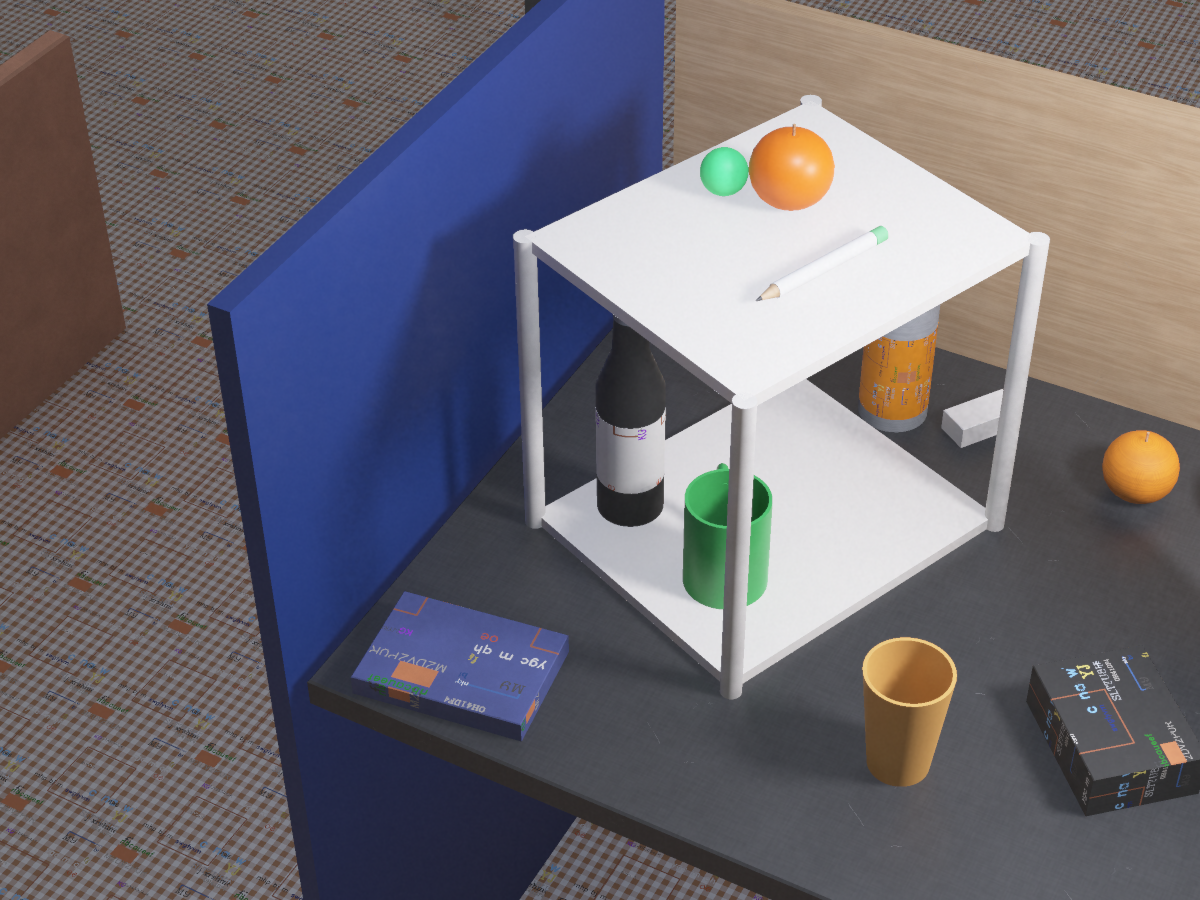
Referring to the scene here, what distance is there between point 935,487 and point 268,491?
0.626m

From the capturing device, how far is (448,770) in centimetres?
217.4

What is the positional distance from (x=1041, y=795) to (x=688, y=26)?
2.673ft

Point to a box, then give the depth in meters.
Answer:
(1115,730), 1.696 meters

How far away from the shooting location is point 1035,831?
1.679 metres

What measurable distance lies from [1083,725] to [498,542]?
53.6cm

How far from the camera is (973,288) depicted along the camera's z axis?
209.7 cm

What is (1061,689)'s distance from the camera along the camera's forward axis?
1.729m

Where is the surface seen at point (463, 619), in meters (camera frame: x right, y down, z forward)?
(-0.115, 0.142, 1.824)

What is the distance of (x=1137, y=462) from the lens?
1915 millimetres

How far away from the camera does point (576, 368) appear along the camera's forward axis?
2.141 metres

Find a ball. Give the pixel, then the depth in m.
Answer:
(724, 171), 1.746 m

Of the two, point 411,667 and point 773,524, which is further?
point 773,524

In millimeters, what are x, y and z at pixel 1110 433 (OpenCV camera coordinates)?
(477, -15, 2027)

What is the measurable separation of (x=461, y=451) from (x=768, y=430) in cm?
28.8

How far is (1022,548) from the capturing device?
191.3 cm

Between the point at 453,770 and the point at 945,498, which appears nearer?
the point at 945,498

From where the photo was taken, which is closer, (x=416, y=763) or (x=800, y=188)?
(x=800, y=188)

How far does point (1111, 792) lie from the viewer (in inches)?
65.97
